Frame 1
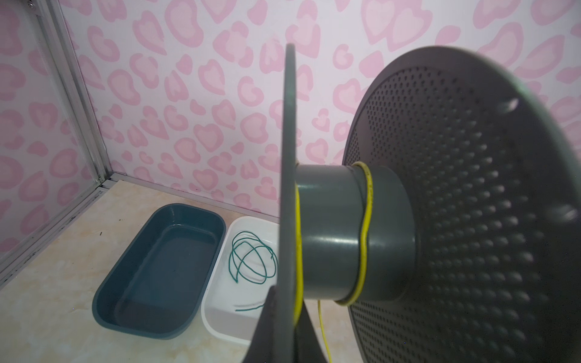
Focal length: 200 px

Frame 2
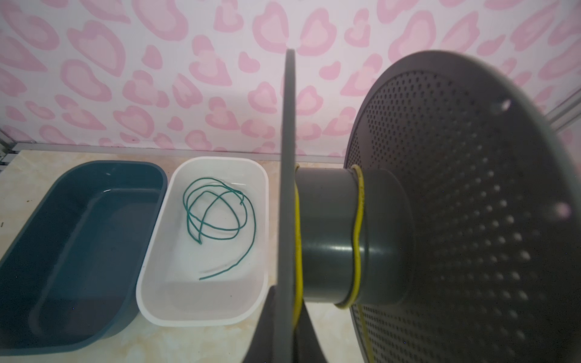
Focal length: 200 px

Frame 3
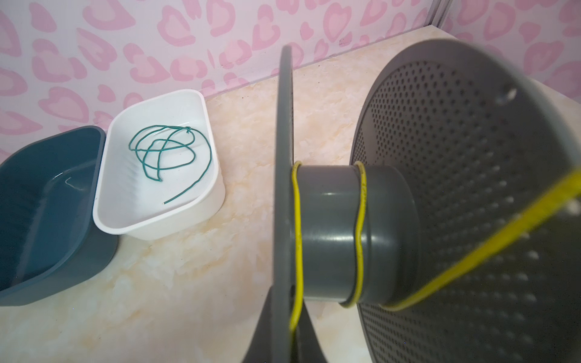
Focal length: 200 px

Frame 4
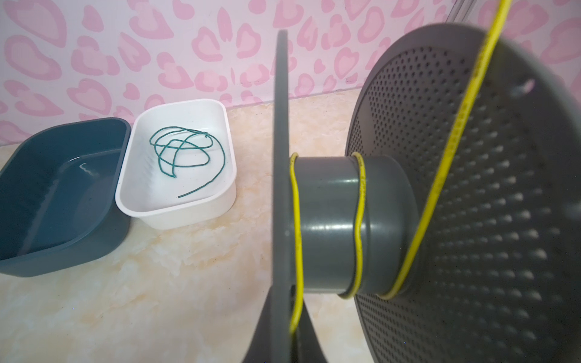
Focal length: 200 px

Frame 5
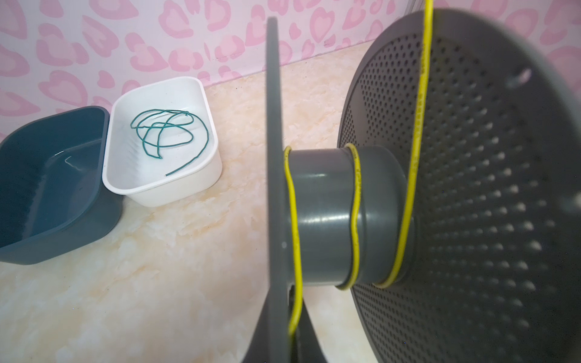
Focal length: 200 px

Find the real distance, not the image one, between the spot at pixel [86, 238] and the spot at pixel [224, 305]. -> 0.214 m
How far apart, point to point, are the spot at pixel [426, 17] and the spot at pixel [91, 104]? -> 0.641 m
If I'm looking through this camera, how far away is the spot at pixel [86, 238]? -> 0.282 m
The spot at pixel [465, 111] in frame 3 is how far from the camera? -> 0.068 m
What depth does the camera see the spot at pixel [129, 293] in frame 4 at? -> 0.263 m
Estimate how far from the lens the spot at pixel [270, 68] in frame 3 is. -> 0.507 m
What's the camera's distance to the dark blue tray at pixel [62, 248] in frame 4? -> 0.232 m
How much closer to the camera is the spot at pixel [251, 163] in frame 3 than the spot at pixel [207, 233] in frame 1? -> 0.163 m
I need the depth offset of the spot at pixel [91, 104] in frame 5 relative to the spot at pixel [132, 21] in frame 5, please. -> 0.069 m
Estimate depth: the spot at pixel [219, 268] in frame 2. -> 0.331 m
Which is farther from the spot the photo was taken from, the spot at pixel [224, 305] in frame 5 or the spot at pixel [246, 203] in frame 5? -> the spot at pixel [246, 203] in frame 5
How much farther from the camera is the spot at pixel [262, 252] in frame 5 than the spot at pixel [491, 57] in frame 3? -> 0.218 m
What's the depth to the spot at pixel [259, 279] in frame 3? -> 0.256 m
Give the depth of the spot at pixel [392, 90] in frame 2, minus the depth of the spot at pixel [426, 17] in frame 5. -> 0.042 m
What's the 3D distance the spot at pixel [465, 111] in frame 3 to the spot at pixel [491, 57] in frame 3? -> 0.015 m
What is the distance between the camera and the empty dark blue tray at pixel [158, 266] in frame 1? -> 0.438 m
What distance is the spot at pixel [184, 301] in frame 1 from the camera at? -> 0.407 m
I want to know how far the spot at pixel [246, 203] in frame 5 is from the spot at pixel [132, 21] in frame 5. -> 0.412 m
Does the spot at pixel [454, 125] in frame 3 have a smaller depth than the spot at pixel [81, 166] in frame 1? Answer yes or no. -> yes
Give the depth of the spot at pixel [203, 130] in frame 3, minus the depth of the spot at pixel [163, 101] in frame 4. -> -0.092 m
